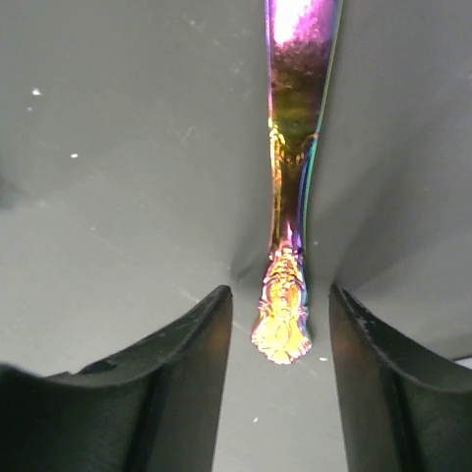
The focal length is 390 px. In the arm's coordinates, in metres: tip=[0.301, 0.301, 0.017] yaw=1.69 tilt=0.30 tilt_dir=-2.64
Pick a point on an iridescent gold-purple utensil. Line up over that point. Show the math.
Iridescent gold-purple utensil: at (302, 27)
Spot straight below the gripper: (280, 291)
Error right in the image ≈ 0.006 m
Error up in the image ≈ 0.091 m
Image right, in the arm's axes = (cos(yaw), sin(yaw)) = (cos(1.69), sin(1.69)) = (-0.119, 0.993)
Image up, in the arm's axes = (-sin(yaw), cos(yaw)) = (-0.993, -0.119)
Move = error right × image right + error up × image up = 0.006 × (-0.119, 0.993) + 0.091 × (-0.993, -0.119) = (-0.091, -0.005) m
Goal = tip + move = (0.301, 0.301) + (-0.091, -0.005) = (0.210, 0.296) m
Distance to move = √((-0.091)² + (-0.005)²) = 0.091 m
Lined up to begin with (within 0.02 m)? 0.091 ≥ 0.02, so no
